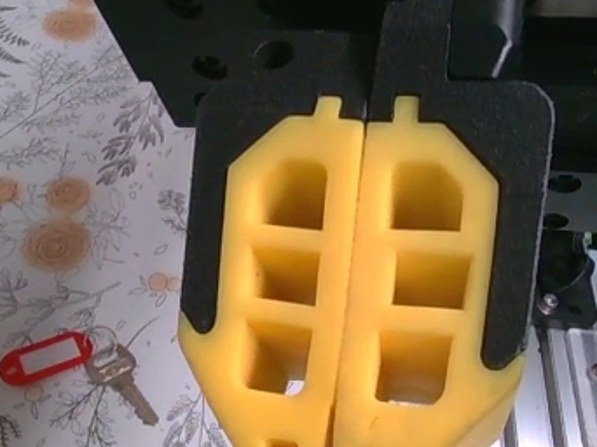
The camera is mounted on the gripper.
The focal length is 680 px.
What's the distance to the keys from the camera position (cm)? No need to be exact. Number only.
36
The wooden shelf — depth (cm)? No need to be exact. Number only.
not found
